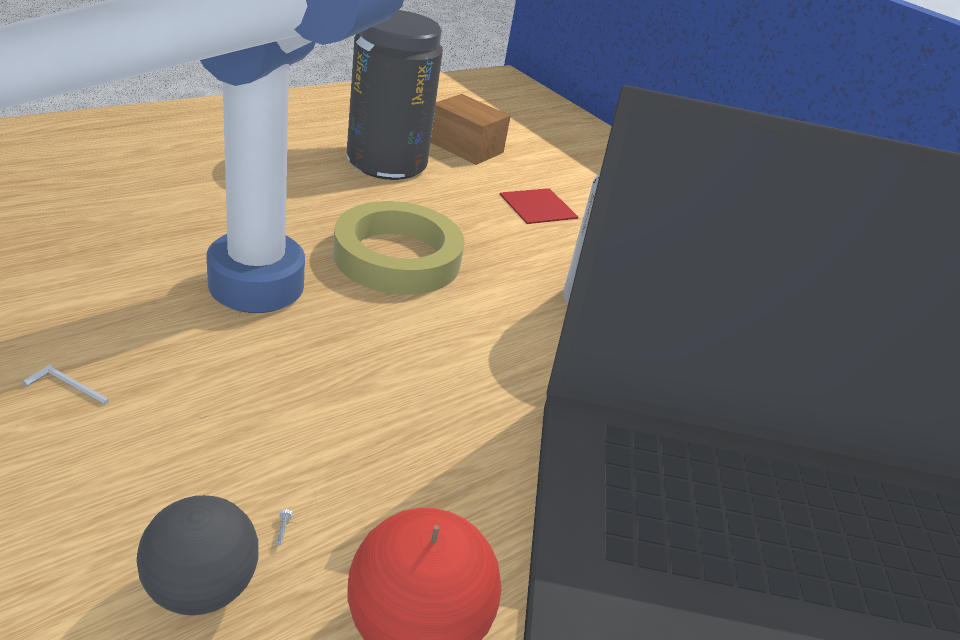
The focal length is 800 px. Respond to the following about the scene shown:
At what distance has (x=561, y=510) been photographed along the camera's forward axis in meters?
0.478

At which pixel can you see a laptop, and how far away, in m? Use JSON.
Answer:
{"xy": [755, 388], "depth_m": 0.546}

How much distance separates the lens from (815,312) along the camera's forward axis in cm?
52.4

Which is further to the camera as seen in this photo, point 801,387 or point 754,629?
point 801,387

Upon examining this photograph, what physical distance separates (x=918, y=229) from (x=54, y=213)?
2.109 ft

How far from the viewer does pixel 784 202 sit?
1.645 feet

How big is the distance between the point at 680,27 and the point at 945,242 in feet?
1.579

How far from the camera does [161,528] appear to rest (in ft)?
1.236

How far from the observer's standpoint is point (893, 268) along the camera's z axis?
510 millimetres

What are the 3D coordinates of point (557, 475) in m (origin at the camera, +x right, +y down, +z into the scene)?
(0.048, 0.097, 0.500)

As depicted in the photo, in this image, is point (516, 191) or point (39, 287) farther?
point (516, 191)

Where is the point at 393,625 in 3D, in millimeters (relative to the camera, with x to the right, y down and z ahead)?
(-39, 137, 360)

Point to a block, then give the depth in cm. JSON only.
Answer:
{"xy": [469, 128], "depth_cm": 84.3}

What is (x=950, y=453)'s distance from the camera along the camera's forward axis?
21.73 inches

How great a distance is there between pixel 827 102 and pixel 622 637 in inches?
23.06

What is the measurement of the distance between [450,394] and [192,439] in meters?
0.172

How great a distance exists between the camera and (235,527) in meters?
0.386

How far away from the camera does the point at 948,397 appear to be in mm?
538

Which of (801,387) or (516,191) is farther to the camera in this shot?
(516,191)
